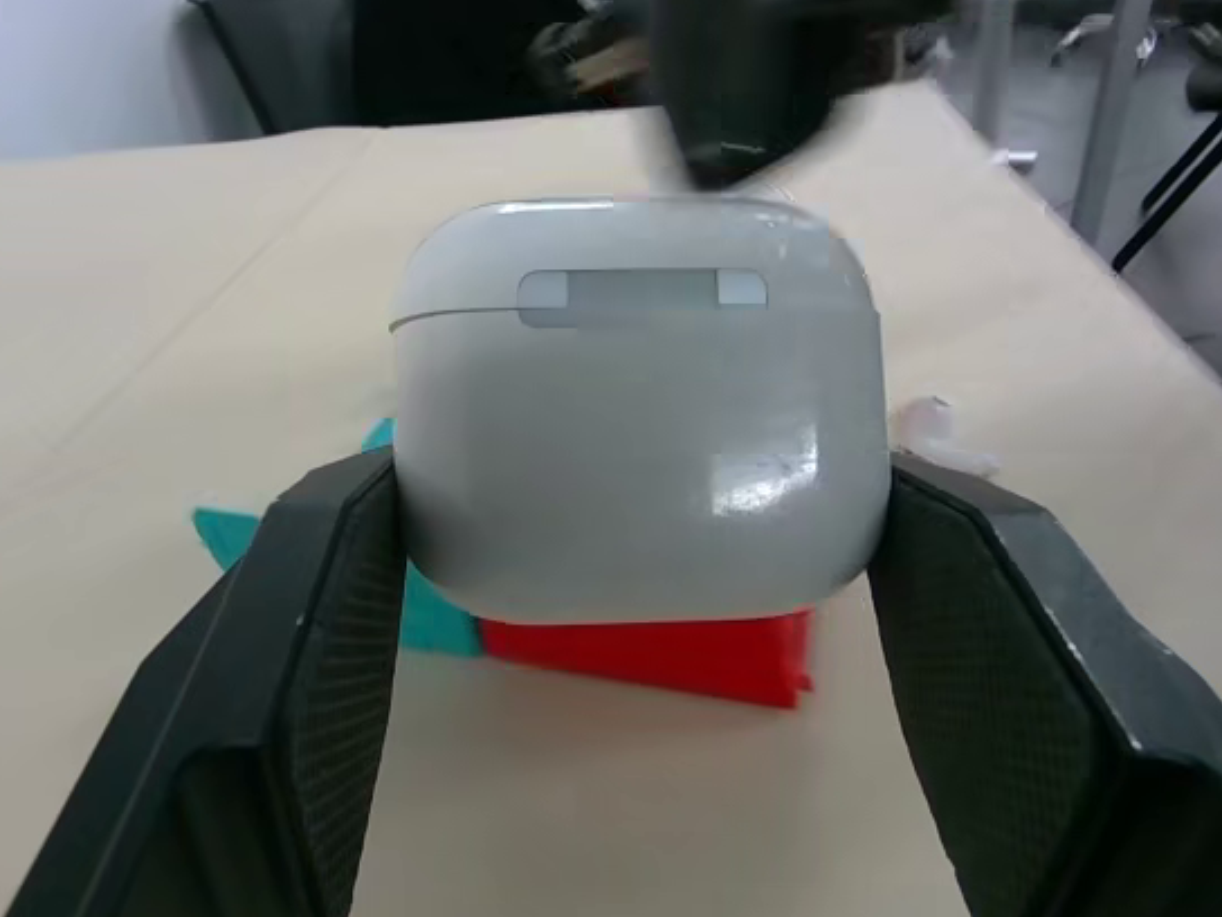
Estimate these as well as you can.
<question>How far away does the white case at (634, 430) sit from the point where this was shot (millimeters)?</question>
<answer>87mm</answer>
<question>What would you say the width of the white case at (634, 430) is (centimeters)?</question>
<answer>5.0cm</answer>
